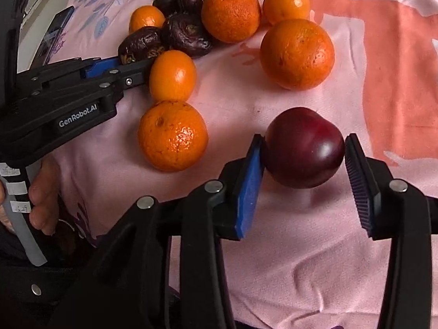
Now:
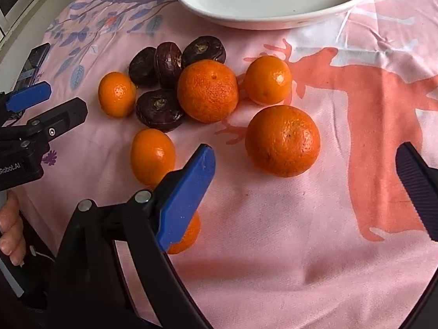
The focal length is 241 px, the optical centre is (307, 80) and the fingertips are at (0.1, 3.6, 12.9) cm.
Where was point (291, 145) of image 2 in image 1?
[304, 50]
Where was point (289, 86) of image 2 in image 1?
[306, 11]
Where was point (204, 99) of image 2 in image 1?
[229, 13]
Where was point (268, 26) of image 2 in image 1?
out of view
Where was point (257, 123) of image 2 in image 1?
[271, 32]
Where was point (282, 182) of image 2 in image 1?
[294, 96]
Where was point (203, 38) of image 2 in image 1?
out of view
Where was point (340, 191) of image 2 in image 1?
[354, 110]
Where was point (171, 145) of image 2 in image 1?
[192, 67]
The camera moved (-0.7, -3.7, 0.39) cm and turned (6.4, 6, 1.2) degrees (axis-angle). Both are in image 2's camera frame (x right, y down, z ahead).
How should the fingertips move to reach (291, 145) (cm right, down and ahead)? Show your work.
Same point in image 1: (304, 50)
Lens distortion: small
Corrected for the turn = (304, 50) rotated by (-6.4, -6, -1.2) degrees = (278, 77)
Shift in y = 77 - 145 = -68 px
Pixels from centre = 77 - 80 = -3 px
Depth = (focal length * move down - pixels from centre * move ahead) / shift = (241 * (-3.7) - (-3) * 0.39) / (-68) = (-891.7 - (-1.17)) / (-68) = -890.53 / (-68) = 13.1 cm
Right of the camera ≈ -0.9 cm
Down from the camera ≈ 3.7 cm
Offset = (right, down, depth) - fingertips = (-0.9, 3.7, 13.1) - (0.1, 3.6, 12.9) = (-1.0, 0.1, 0.2) cm
Between the fingers? yes
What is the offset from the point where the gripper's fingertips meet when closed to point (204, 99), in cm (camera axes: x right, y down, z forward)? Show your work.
Same point in image 1: (229, 13)
Lens distortion: too large to triangulate
Estimated depth ≈ 14.8 cm
Right of the camera ≈ -6.8 cm
Down from the camera ≈ 1.3 cm
Offset = (right, down, depth) - fingertips = (-6.8, 1.3, 14.8) - (0.1, 3.6, 12.9) = (-6.9, -2.3, 1.9) cm
Between the fingers? no
